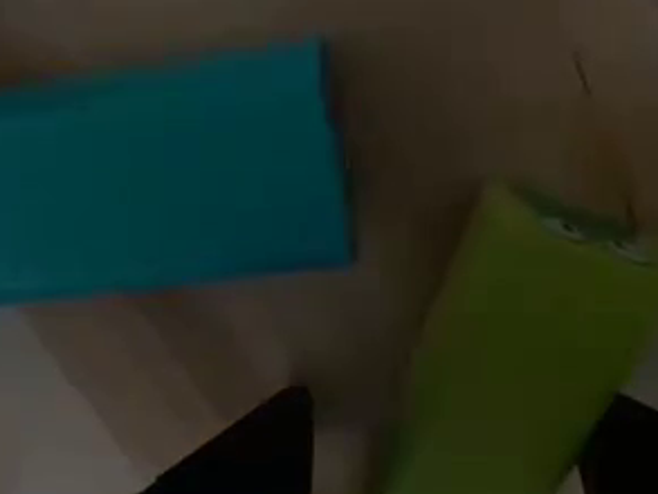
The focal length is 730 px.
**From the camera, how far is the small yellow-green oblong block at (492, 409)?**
about 8.5 cm

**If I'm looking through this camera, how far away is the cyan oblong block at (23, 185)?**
about 7.2 cm

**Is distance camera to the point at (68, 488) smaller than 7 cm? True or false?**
false

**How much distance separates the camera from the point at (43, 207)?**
about 7.3 cm

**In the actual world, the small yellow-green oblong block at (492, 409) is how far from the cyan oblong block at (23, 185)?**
about 5.6 cm

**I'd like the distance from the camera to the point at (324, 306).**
about 9.0 cm

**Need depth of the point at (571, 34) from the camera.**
about 7.3 cm

